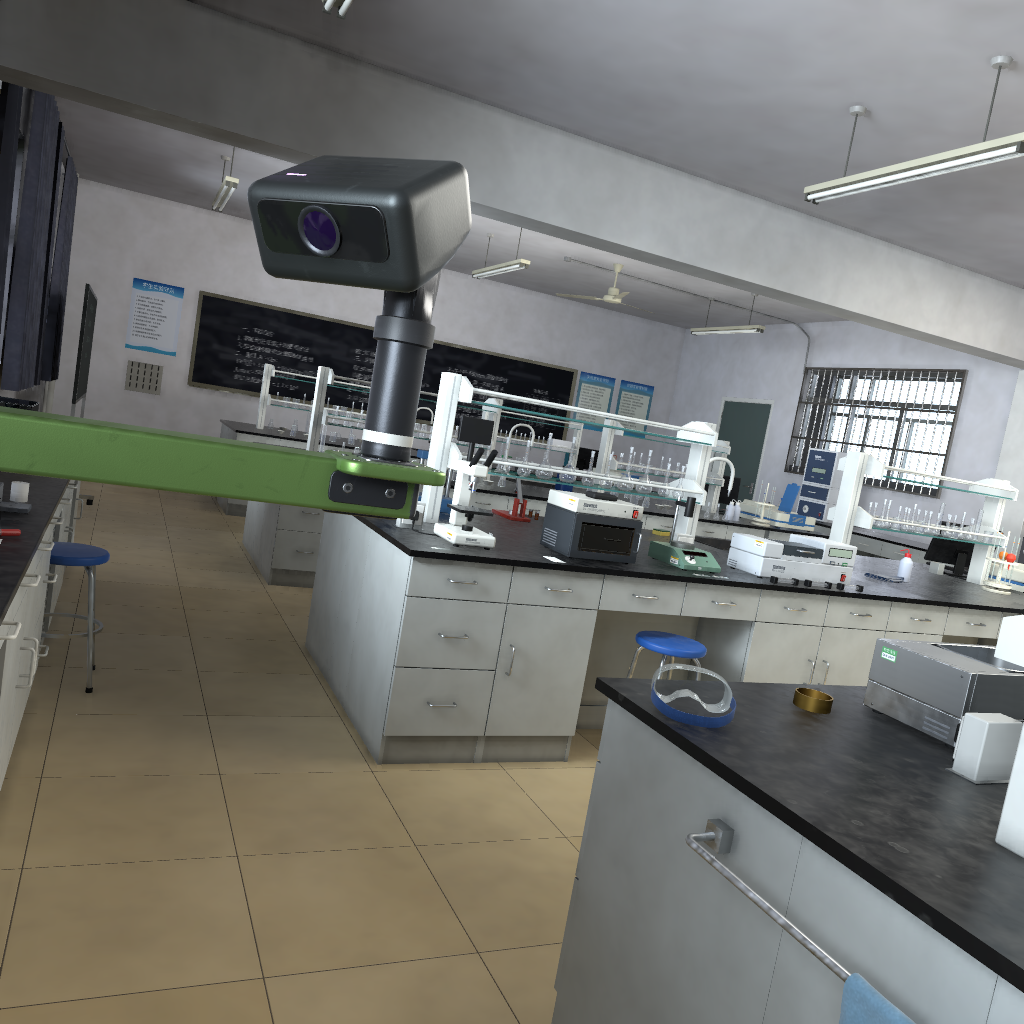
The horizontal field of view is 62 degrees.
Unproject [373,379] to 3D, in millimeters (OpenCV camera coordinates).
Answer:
(-78, -74, 477)

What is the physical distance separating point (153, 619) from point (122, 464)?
14.387 ft

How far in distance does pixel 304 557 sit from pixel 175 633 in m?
1.461

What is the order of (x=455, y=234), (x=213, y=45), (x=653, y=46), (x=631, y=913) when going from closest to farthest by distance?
(x=455, y=234) < (x=631, y=913) < (x=653, y=46) < (x=213, y=45)

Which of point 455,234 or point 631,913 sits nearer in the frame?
point 455,234

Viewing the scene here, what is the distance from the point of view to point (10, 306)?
5834 millimetres

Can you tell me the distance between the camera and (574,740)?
3.738 m

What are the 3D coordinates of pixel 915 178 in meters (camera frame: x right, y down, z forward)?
(1.902, -1.572, 4.016)

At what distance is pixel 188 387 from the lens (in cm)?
1040.1

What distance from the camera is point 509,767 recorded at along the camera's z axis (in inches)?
130.86

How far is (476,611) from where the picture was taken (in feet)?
10.433

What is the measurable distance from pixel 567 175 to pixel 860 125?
1.764 m

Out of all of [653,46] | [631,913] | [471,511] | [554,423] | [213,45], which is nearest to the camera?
[631,913]

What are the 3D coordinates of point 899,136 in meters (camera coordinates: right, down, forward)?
(2.103, -2.038, 4.624)

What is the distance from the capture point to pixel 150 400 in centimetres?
1025.3

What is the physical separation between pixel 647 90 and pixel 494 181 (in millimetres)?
1110

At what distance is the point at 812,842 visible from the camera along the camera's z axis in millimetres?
1235

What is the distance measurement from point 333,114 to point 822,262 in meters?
3.721

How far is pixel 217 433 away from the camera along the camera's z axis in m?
10.624

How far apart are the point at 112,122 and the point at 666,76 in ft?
16.402

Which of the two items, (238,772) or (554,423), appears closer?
(238,772)

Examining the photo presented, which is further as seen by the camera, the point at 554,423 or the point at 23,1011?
the point at 554,423

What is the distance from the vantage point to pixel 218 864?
2329 millimetres
